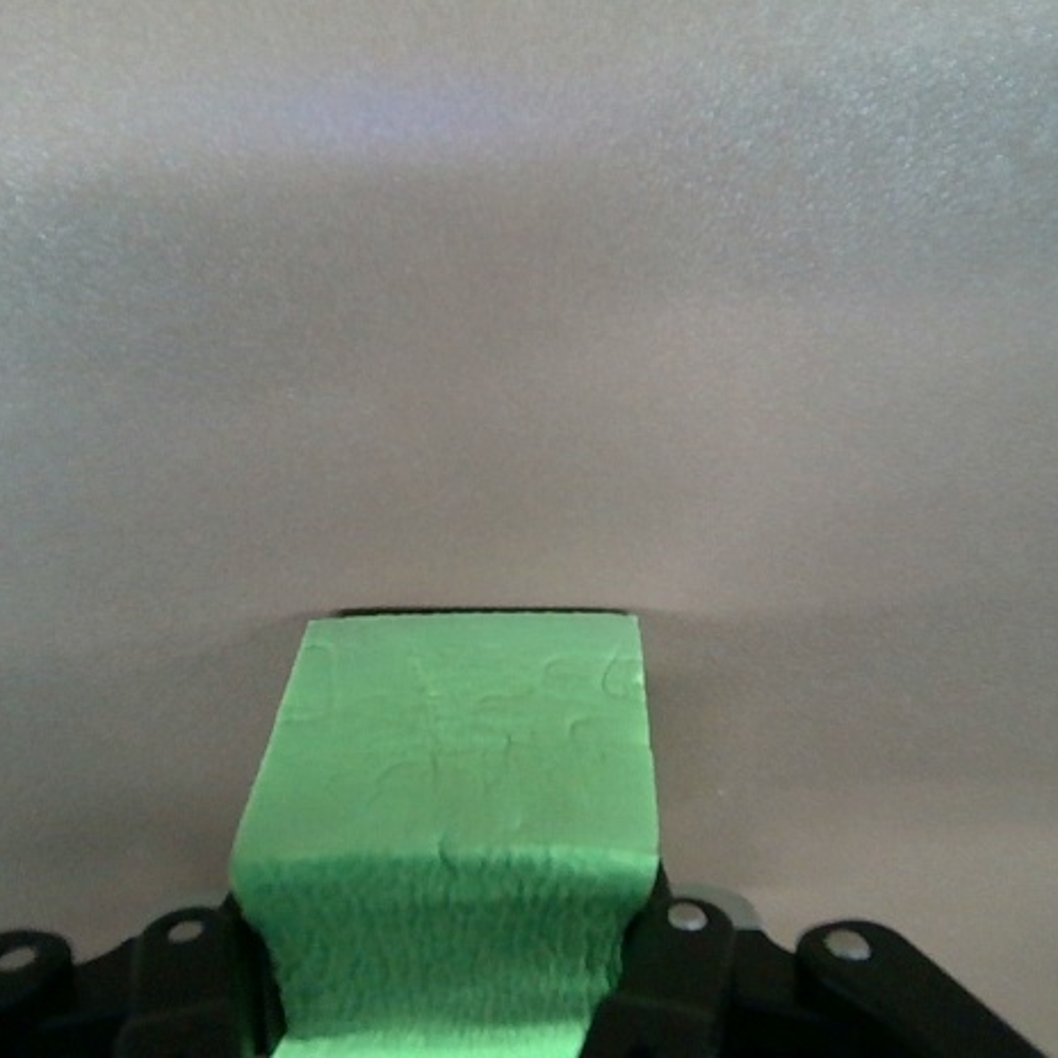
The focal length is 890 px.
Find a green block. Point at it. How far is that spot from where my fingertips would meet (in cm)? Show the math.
Where the fingertips would meet: at (467, 835), depth ≈ 16.4 cm
Green block: at (445, 853), depth ≈ 11.2 cm
Forward = object depth - fingertip depth = 11.2 - 16.4 = -5.2 cm
Right of the fingertips ≈ 0.1 cm
Down from the fingertips ≈ -1.7 cm
Straight-line distance = √(forward² + right² + down²) = √((-5.2)² + 0.1² + (-1.7)²) = 5.5 cm
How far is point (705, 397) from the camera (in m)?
0.15
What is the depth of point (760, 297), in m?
0.15
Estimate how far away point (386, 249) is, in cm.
14.5
